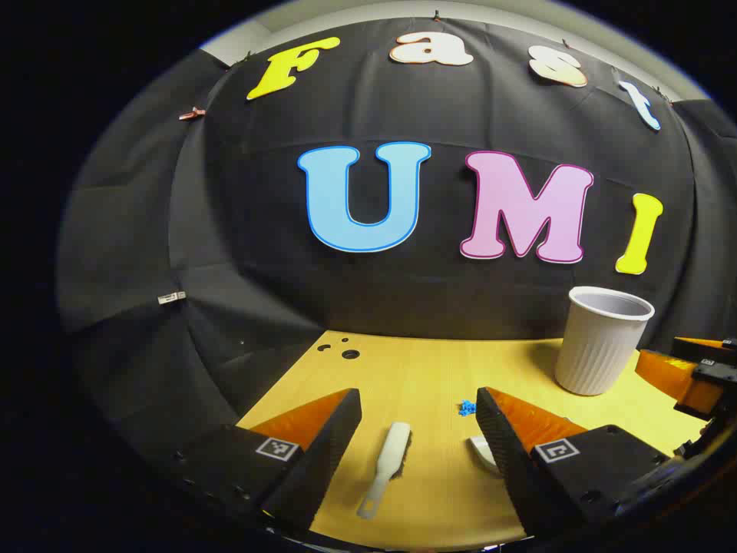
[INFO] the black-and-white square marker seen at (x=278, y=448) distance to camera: 7.7 centimeters.
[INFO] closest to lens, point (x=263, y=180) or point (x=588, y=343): Point (x=588, y=343).
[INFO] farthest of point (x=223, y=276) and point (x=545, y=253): Point (x=223, y=276).
